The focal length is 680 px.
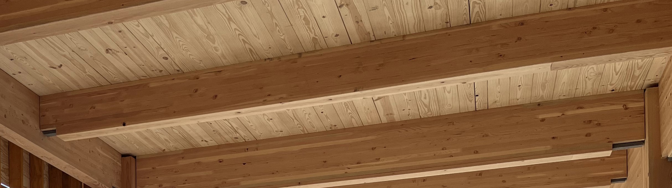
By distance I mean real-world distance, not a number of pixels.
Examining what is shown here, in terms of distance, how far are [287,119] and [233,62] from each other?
0.90 meters

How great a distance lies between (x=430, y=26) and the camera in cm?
373

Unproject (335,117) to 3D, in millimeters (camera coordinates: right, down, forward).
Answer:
(-7, 165, 4840)

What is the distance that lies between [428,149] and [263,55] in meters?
1.55

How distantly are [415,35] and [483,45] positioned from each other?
1.25 feet

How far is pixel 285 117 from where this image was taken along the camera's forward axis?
4812 millimetres

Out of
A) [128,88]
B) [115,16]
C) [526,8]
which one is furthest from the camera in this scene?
[128,88]

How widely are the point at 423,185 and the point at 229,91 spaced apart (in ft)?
7.28

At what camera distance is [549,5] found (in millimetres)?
3584

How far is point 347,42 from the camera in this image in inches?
152

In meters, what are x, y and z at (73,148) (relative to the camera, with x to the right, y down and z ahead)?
(-1.82, 0.38, 4.68)

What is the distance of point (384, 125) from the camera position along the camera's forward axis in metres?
4.97

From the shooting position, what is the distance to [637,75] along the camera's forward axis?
4.32m

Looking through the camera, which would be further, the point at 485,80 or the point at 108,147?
the point at 108,147

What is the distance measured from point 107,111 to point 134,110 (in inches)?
7.4

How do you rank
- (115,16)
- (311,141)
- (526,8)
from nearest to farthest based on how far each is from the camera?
(115,16)
(526,8)
(311,141)

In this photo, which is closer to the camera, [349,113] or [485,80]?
[485,80]

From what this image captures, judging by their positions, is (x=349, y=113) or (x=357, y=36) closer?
(x=357, y=36)

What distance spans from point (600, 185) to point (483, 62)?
7.10 ft

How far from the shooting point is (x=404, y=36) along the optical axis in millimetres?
3805

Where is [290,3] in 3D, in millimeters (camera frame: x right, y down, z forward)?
(-232, -462, 3449)

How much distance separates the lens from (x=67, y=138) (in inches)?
172

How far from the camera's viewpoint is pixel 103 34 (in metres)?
3.71
